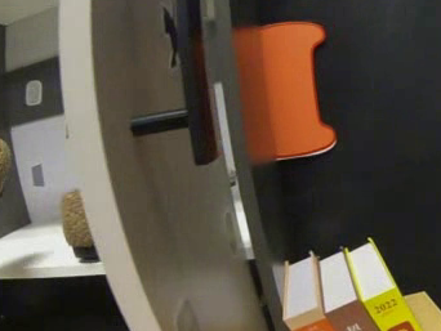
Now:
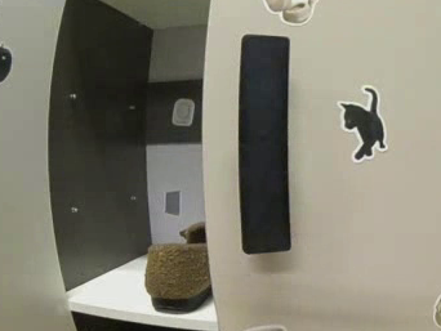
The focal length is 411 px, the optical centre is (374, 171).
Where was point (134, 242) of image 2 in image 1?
[9, 217]
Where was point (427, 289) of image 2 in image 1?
hidden
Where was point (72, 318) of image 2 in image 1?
out of view
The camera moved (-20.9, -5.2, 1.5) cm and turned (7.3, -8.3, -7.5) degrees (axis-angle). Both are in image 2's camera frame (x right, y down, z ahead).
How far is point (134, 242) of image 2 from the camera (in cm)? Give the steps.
In image 1: (9, 217)
Lens distortion: too large to triangulate
Estimated depth ≈ 62.3 cm
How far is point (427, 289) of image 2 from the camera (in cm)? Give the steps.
In image 1: hidden, so can't triangulate
Estimated depth ≈ 35.7 cm
